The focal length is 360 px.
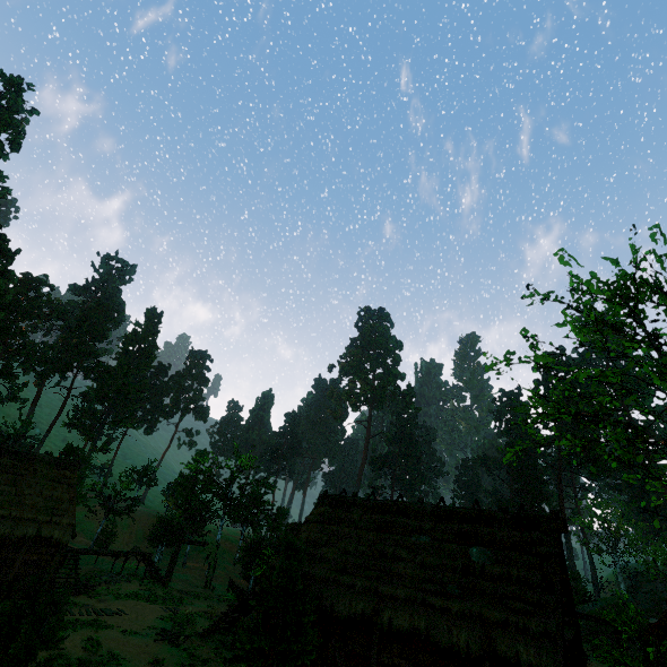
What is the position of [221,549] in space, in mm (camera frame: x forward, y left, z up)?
(55379, 17177, -33044)

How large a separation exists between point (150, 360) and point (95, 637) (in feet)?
173

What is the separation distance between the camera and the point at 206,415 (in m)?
75.3

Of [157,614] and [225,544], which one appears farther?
[225,544]

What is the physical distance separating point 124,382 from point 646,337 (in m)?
65.5

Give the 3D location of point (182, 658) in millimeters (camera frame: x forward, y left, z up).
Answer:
(16790, 6973, -15012)

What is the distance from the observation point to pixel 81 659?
50.5 ft

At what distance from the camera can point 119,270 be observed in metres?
73.0

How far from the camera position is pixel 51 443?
75.1 metres

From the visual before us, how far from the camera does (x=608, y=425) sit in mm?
11685

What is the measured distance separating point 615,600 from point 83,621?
173ft

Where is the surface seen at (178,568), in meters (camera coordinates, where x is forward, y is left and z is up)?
(41.59, 17.82, -26.88)

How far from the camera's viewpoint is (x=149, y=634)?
1881 centimetres

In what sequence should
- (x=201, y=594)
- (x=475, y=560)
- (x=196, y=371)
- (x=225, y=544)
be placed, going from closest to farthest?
1. (x=475, y=560)
2. (x=201, y=594)
3. (x=225, y=544)
4. (x=196, y=371)

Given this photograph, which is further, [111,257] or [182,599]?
[111,257]

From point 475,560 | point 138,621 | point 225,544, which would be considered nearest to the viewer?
point 475,560

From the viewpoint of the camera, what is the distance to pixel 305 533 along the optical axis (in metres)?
19.3

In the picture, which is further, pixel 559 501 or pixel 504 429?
pixel 504 429

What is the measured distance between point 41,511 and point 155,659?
43.5 ft

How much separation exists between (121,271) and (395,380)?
59.1 metres

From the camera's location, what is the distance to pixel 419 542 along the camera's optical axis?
54.3 ft

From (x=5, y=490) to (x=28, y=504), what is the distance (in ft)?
5.38

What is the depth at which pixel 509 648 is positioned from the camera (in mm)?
11577
